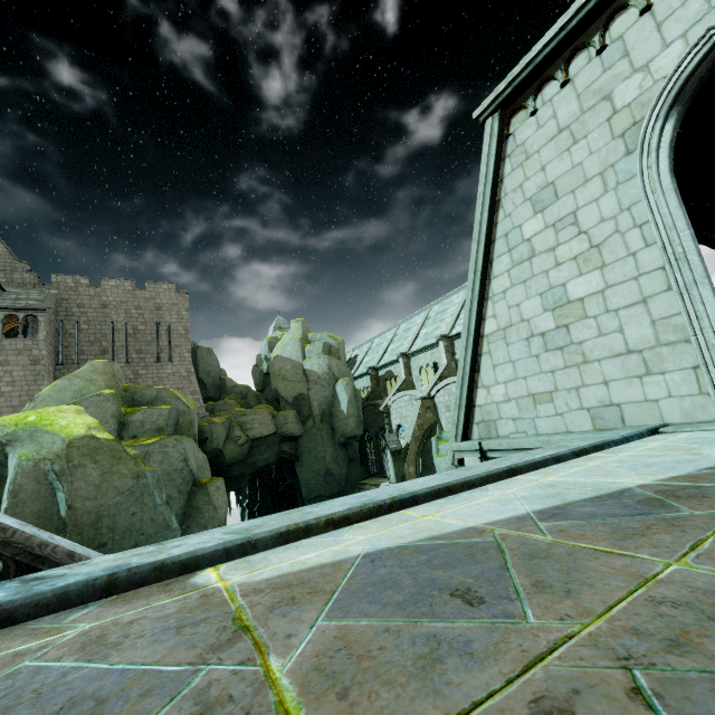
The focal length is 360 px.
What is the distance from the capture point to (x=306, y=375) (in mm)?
34375

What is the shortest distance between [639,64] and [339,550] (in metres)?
6.92

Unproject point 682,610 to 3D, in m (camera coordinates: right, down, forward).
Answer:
(0.81, 0.63, 0.89)

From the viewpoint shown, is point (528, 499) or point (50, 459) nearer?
point (528, 499)

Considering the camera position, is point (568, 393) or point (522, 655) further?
point (568, 393)

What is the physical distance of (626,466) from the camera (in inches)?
108

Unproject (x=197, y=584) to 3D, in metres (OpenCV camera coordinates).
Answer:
(-0.71, 1.00, 1.57)

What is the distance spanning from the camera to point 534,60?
578 cm

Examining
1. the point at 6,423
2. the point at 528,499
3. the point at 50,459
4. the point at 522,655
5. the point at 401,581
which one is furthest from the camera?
the point at 6,423

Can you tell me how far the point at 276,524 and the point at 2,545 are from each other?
309 cm

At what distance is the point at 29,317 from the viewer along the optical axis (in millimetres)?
26891

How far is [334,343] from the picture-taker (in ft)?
121

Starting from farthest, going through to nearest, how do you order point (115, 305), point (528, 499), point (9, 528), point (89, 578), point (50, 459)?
point (115, 305) → point (50, 459) → point (9, 528) → point (528, 499) → point (89, 578)

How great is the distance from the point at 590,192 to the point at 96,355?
1316 inches

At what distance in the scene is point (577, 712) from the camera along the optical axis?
2.11 ft

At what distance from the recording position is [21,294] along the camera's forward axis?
26234mm

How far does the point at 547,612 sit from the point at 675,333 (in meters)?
5.09

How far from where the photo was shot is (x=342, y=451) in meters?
33.7

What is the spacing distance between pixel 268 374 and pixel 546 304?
41733mm

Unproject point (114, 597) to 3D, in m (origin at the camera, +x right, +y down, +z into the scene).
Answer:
(-1.07, 1.06, 1.58)

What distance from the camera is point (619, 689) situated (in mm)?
679

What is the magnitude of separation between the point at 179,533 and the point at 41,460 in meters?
4.81

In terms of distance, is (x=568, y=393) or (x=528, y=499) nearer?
(x=528, y=499)
